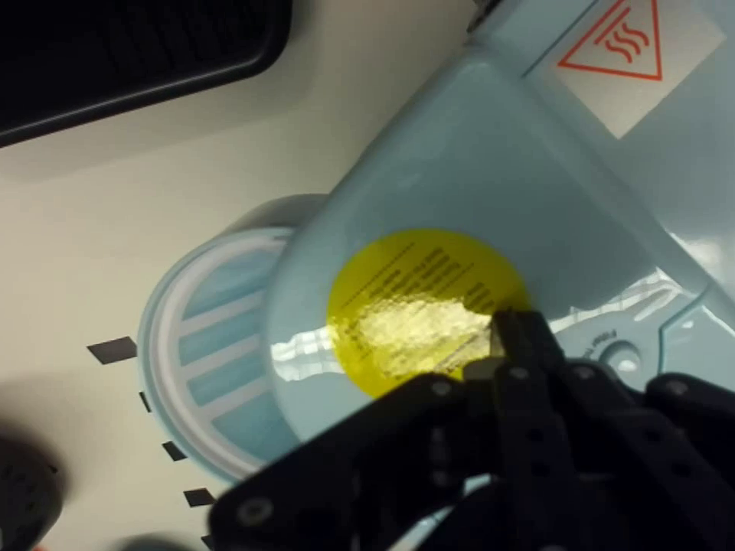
### Distance of pixel <681, 220> from the lens? Give it in mm. Format: JSON
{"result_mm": 158}

### Distance of pixel <491, 226> from the lens? Give it in mm. Format: JSON
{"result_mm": 163}

### Distance of pixel <537, 222> from the lens? Give it in mm. Format: JSON
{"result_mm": 160}

### Distance of pixel <476, 335> from the lens? Give it in mm. Format: JSON
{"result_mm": 177}

### Distance of pixel <657, 217> from the lens? Give it in mm. Format: JSON
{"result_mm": 159}

### Distance of pixel <367, 420> from the lens? Give it in mm. Format: JSON
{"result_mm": 109}

